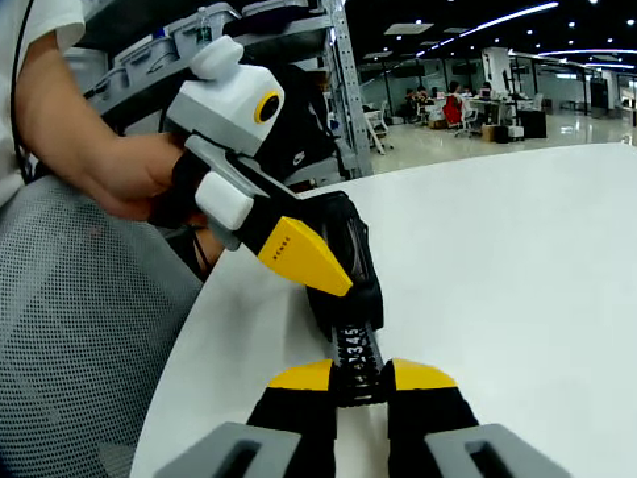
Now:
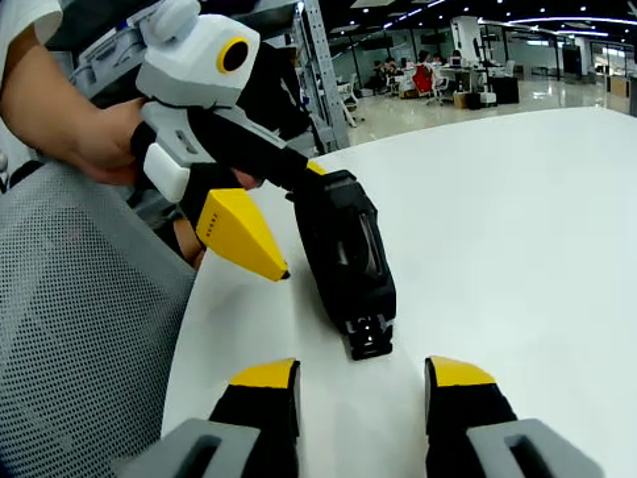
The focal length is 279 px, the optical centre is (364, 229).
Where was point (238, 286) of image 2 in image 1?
[239, 296]
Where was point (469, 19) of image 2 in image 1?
[499, 50]
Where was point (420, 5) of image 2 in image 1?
[452, 35]
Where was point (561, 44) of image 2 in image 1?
[589, 77]
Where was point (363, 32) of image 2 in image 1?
[396, 59]
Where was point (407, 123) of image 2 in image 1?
[434, 153]
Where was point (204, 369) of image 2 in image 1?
[195, 373]
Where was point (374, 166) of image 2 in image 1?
[393, 194]
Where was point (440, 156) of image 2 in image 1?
[454, 190]
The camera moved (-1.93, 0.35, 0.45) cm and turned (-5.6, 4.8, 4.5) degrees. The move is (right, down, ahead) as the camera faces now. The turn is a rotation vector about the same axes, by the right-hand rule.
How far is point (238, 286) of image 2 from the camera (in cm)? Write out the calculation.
In image 1: (239, 296)
Lens distortion: too large to triangulate
Depth ≈ 23.7 cm
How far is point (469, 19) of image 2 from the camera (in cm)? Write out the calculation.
In image 1: (499, 50)
Lens distortion: too large to triangulate
Depth ≈ 442.0 cm
